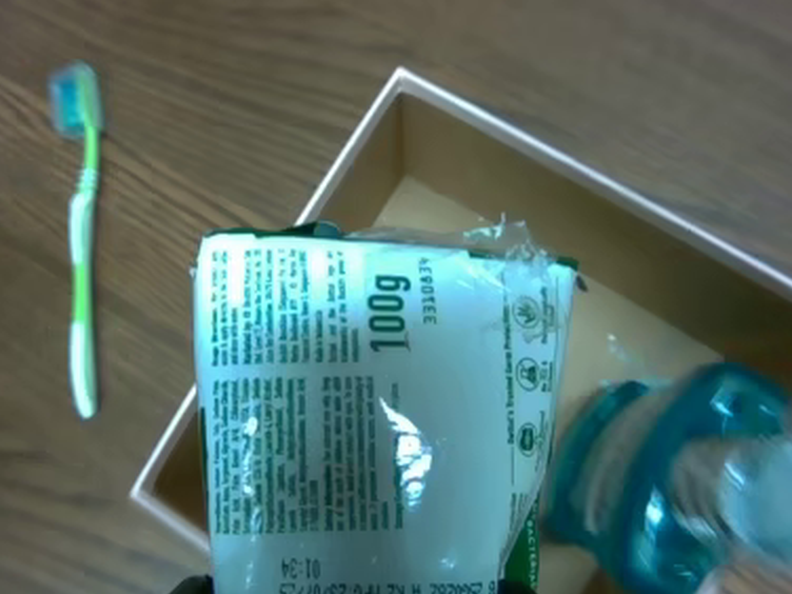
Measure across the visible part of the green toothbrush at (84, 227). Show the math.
Actual size ≈ 18.6 cm
Edges: (73, 64), (96, 402)
Size in the image = √((96 − 73)² + (402 − 64)²) = 339 px
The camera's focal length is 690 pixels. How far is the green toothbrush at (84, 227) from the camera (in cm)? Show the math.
Distance = focal length × actual size / size in the image = 690 × 18.6 / 339 = 37.9 cm
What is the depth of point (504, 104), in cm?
35.0
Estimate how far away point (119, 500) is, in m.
0.351
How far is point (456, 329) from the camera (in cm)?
8.2
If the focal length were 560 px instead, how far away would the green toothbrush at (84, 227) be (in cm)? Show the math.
Distance = focal length × actual size / size in the image = 560 × 18.6 / 339 = 30.7 cm
